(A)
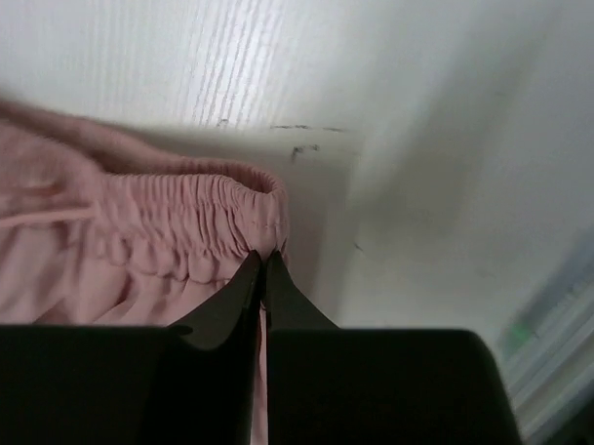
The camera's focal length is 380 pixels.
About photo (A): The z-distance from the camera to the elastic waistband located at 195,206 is 176 millimetres.
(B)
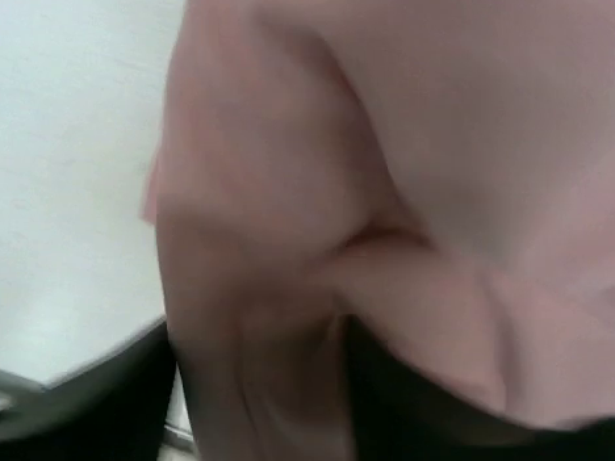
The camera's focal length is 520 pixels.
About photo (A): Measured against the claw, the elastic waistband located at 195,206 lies left.
